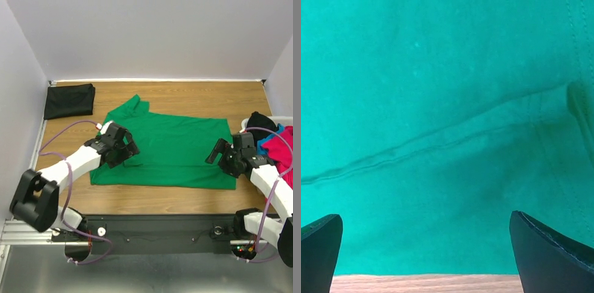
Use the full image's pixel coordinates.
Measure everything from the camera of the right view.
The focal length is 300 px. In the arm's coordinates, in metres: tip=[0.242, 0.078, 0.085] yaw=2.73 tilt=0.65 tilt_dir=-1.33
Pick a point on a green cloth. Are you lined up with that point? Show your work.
Green cloth: at (419, 127)
Spot straight below the gripper: (464, 179)
Offset right in the picture ≈ -0.031 m
Offset up in the picture ≈ 0.034 m
Picture right, in the arm's axes = (cos(yaw), sin(yaw)) = (cos(2.73), sin(2.73)) = (-0.916, 0.400)
Picture up, in the arm's axes = (-sin(yaw), cos(yaw)) = (-0.400, -0.916)
Move = offset right × picture right + offset up × picture up = -0.031 × (-0.916, 0.400) + 0.034 × (-0.400, -0.916) = (0.015, -0.044) m
Target = tip + move = (0.242, 0.078) + (0.015, -0.044) = (0.257, 0.034) m
Length of the move = √(0.015² + (-0.044)²) = 0.046 m
Lined up (within 0.02 m)? 0.046 ≥ 0.02, so no
